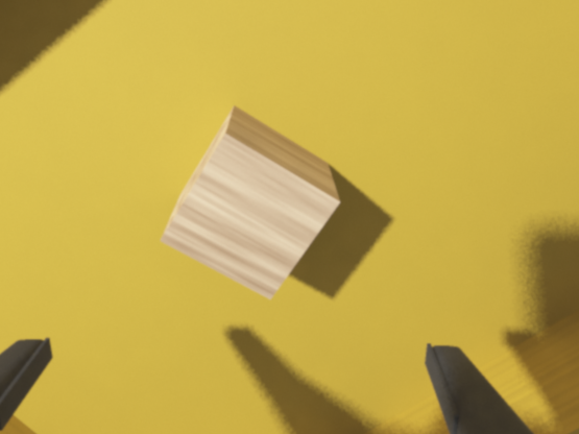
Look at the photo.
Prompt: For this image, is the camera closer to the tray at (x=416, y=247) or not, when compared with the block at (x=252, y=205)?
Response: No

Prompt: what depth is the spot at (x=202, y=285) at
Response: Estimated at 16.1 centimeters.

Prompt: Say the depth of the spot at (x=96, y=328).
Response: Roughly 16.6 centimeters from the viewpoint.

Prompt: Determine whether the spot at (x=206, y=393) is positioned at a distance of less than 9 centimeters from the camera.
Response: No

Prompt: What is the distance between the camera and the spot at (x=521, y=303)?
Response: About 16.7 centimeters.

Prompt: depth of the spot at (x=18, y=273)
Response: Estimated at 15.8 centimeters.

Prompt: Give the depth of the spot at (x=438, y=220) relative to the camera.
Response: 15.5 centimeters from the camera.

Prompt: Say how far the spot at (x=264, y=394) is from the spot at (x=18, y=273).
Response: Around 8.3 centimeters, point to point.

